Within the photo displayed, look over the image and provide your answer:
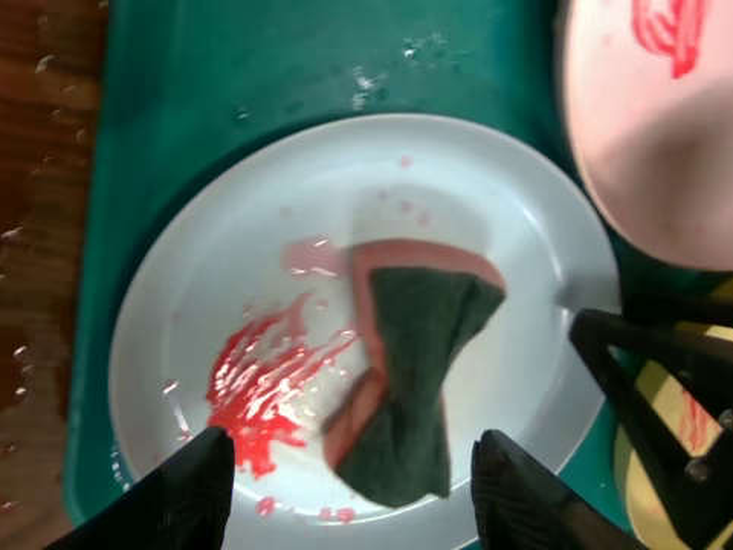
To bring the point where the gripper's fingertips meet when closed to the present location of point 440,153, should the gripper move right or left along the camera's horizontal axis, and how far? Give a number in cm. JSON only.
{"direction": "right", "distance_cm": 2.8}

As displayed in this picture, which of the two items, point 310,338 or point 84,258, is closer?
point 84,258

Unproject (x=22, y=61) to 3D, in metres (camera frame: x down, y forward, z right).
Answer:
(-0.061, 0.138, -0.098)

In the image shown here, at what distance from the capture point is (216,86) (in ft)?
0.490

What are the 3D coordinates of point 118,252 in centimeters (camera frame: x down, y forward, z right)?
(-0.7, 15.8, -8.0)

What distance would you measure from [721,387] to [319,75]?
0.149 metres

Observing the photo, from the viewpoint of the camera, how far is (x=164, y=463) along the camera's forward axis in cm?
7.6

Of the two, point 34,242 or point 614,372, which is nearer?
point 34,242

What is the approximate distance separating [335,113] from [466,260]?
0.070 metres

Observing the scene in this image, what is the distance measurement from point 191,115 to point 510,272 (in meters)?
0.127

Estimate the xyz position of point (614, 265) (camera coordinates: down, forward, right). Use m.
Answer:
(-0.004, 0.184, 0.091)

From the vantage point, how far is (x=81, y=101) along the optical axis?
14.4 cm

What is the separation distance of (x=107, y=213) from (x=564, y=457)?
0.663 feet

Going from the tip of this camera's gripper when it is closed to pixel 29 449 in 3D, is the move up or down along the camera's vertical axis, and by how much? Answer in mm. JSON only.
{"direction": "down", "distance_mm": 30}

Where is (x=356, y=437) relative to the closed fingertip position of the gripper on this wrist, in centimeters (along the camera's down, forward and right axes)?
(2.4, 8.3, 0.0)

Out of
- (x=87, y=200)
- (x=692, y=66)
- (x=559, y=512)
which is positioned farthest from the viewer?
(x=692, y=66)

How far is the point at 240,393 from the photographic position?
0.604 ft

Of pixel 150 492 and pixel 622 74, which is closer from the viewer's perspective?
pixel 150 492

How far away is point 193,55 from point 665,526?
312 millimetres

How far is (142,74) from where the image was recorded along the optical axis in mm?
143

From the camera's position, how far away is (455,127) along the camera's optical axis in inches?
6.22

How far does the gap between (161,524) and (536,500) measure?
4.9 cm

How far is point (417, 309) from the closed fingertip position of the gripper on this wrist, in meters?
0.072

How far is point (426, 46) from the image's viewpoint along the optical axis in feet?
0.527

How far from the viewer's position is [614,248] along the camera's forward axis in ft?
0.667

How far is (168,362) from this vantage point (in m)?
0.173

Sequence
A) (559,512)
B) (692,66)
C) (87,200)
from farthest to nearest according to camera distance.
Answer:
1. (692,66)
2. (87,200)
3. (559,512)
